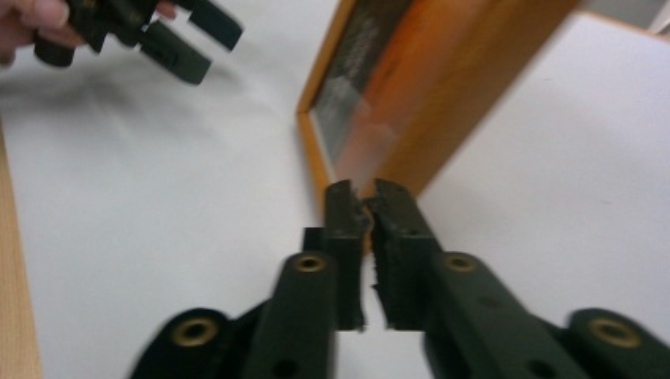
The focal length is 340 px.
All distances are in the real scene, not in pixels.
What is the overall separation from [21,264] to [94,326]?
0.064 meters

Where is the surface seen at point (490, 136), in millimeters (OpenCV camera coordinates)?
(107, -37, 233)

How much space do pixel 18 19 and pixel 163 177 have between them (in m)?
0.165

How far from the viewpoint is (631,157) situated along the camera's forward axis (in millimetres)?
216

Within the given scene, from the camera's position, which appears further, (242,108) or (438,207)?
(242,108)

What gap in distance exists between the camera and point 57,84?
284mm

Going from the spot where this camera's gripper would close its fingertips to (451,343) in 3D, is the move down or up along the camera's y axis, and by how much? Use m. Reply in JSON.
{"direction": "down", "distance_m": 0.020}

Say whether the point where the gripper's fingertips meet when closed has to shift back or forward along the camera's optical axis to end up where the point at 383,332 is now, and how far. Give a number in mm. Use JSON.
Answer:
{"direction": "forward", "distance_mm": 42}

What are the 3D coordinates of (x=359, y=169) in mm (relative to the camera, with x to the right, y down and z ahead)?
(12, -10, 158)

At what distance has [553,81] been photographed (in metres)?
0.273

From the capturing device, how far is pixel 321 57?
21.0 centimetres

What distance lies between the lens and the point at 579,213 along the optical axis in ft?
0.626

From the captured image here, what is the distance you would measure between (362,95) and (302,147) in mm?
78

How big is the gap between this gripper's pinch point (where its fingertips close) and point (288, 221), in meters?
0.091

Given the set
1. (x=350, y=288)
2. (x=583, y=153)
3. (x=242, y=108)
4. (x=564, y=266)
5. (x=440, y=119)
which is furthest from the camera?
(x=242, y=108)

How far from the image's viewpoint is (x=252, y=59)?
30.5 centimetres

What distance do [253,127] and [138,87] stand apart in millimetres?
114

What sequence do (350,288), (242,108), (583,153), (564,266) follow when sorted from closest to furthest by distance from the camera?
(350,288) → (564,266) → (583,153) → (242,108)

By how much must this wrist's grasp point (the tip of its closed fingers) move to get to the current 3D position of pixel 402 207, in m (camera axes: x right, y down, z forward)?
(0.009, -0.004, -0.024)

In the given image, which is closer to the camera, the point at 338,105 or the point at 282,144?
the point at 338,105

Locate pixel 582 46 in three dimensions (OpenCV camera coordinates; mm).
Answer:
(223, -129, 305)

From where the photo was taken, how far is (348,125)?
0.176 meters

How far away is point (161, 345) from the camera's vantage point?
5.4 centimetres

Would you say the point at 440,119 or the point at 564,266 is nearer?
the point at 440,119

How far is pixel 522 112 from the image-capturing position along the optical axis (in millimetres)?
248

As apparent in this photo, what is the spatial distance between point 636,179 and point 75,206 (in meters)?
0.340

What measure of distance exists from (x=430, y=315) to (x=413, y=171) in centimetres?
6.7
